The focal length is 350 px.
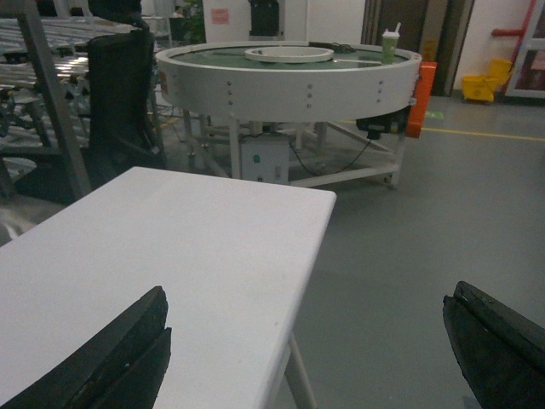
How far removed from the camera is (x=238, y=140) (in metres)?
1.792

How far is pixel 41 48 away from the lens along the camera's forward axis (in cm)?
91.1

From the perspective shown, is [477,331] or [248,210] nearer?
[477,331]

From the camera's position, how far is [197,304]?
444 millimetres

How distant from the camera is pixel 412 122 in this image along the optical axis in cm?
202.5

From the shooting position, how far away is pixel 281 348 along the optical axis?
390 mm

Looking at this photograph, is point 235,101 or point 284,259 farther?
point 235,101

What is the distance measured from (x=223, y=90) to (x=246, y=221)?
1.214 metres

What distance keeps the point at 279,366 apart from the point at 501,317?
1.098ft

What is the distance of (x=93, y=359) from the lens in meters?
0.072

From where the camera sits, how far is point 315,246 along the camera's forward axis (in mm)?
559

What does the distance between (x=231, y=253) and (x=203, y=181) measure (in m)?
0.280

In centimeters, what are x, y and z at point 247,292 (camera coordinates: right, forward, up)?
(-4.4, 46.3, -10.7)

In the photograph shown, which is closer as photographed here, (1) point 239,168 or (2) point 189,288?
(2) point 189,288

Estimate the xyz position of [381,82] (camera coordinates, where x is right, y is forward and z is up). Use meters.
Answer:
(0.507, 1.717, 0.656)

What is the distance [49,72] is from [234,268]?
851mm

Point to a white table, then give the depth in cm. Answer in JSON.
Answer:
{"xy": [171, 256], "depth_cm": 53.5}

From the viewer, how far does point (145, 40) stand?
1.279 metres
